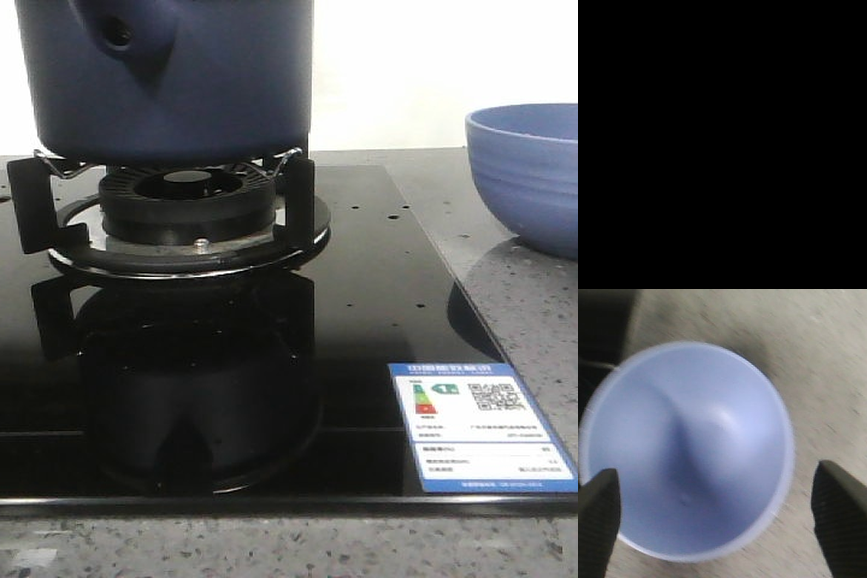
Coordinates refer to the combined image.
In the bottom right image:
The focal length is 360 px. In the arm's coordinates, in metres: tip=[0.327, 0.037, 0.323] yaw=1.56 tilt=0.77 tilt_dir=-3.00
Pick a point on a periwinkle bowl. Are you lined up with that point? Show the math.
Periwinkle bowl: pixel (686, 482)
Spot straight below the gripper: (749, 517)
Offset right in the picture ≈ -0.054 m
Offset up in the picture ≈ 0.033 m
Picture right, in the arm's axes = (cos(yaw), sin(yaw)) = (cos(1.56), sin(1.56)) = (0.011, 1.000)
Picture up, in the arm's axes = (-sin(yaw), cos(yaw)) = (-1.000, 0.011)
Move = offset right × picture right + offset up × picture up = -0.054 × (0.011, 1.000) + 0.033 × (-1.000, 0.011) = (-0.034, -0.054) m
Target = tip + move = (0.327, 0.037) + (-0.034, -0.054) = (0.293, -0.017) m
Length of the move = √((-0.034)² + (-0.054)²) = 0.064 m
Lined up (within 0.02 m)? 0.064 ≥ 0.02, so no
